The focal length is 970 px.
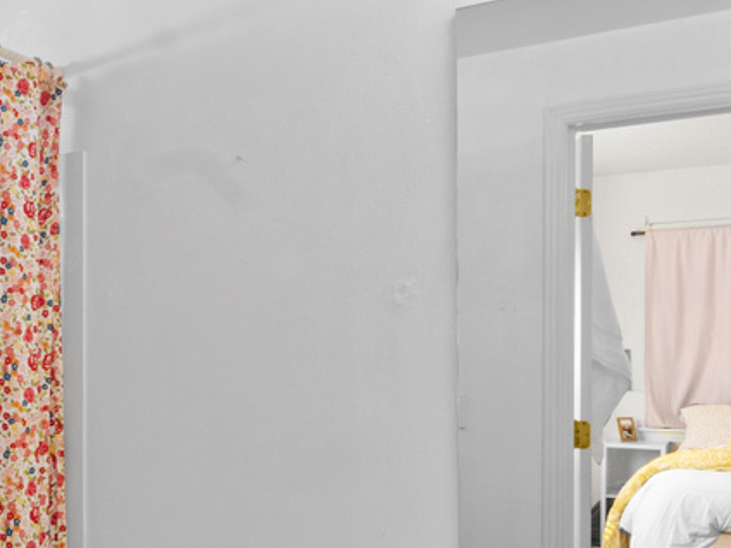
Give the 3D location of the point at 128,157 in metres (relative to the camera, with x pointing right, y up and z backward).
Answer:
(-0.49, 0.24, -2.00)

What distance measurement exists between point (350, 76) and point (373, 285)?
0.37m

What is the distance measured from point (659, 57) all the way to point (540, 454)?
2.06 ft

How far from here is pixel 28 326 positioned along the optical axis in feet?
6.30

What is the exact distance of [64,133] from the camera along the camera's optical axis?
6.82 ft

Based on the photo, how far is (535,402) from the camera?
1.63 meters

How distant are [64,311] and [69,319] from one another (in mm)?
23

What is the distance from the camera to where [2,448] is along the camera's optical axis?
183cm

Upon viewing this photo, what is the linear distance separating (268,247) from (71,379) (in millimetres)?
550

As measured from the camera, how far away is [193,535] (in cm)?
186

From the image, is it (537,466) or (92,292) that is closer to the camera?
(537,466)

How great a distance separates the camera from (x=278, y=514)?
1787mm

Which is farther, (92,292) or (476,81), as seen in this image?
(92,292)

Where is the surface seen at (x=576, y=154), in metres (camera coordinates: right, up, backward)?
(0.32, 0.18, -1.65)

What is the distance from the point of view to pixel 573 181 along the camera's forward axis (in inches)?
64.9

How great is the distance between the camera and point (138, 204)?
1976 millimetres

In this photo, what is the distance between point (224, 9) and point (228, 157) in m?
0.28

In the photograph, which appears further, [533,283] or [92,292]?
[92,292]

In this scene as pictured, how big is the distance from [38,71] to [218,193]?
0.48m

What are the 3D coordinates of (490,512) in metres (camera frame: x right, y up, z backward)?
(0.20, -0.40, -1.64)

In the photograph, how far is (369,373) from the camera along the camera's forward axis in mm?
1738
